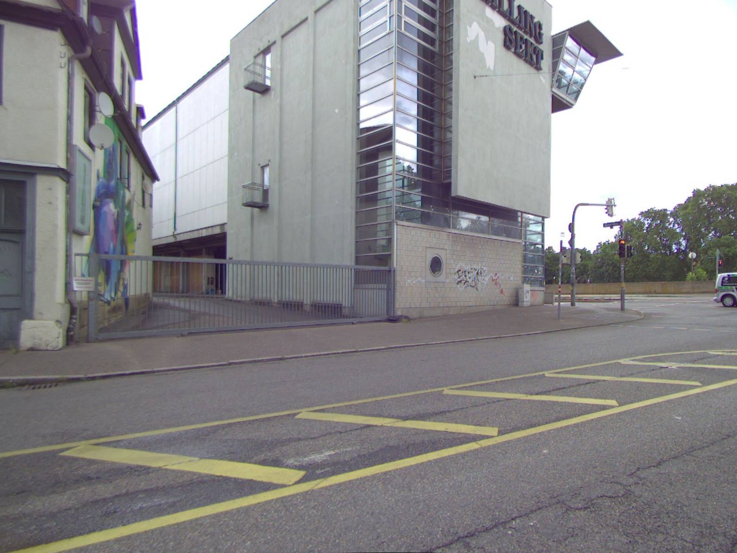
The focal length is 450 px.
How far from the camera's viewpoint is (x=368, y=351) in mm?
9419

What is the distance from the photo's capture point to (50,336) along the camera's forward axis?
10287 millimetres

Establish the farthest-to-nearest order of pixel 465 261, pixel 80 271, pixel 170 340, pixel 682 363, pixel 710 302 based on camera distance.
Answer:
pixel 710 302
pixel 465 261
pixel 80 271
pixel 170 340
pixel 682 363

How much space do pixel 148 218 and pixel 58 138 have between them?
21339mm

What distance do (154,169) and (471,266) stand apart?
84.8 feet

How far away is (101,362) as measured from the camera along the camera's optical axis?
7.99 meters

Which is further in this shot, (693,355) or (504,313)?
(504,313)

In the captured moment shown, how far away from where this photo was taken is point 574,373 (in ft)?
22.6

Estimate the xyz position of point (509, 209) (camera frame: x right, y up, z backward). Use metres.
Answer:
(7.13, 3.26, -22.52)

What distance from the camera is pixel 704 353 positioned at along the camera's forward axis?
8644 mm

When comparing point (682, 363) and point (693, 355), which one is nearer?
point (682, 363)

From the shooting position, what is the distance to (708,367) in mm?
7303

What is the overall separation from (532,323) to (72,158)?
17.4 metres

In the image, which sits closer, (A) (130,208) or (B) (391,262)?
(B) (391,262)

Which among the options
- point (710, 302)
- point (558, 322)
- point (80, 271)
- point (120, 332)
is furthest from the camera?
point (710, 302)

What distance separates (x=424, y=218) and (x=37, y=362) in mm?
14742

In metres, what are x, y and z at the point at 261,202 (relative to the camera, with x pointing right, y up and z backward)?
(-5.01, 3.35, -21.81)

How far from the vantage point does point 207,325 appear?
41.5 feet

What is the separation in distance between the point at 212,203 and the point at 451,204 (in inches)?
509

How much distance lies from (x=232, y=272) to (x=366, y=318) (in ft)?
33.4

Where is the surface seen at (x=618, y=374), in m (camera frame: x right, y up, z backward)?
(3.90, -1.47, -6.84)

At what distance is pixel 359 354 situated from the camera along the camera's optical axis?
9.14 meters

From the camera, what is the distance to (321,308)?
1860 centimetres
